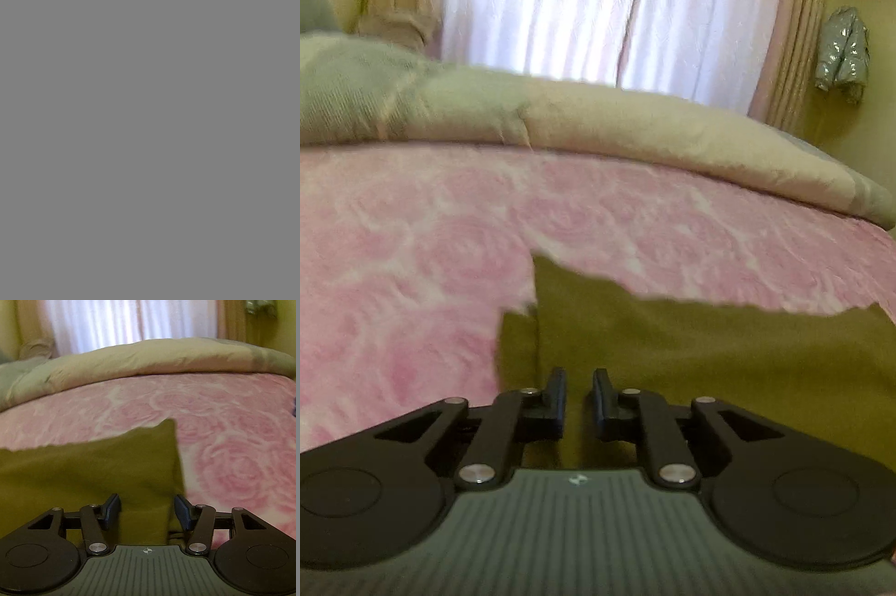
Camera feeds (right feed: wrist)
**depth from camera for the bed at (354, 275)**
It's roughly 225 millimeters from the lens.

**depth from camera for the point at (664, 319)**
It's roughly 223 millimeters from the lens.

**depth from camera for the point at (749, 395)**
It's roughly 183 millimeters from the lens.

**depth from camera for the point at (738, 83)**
It's roughly 1436 millimeters from the lens.

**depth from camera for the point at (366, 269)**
It's roughly 234 millimeters from the lens.

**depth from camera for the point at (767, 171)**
It's roughly 633 millimeters from the lens.

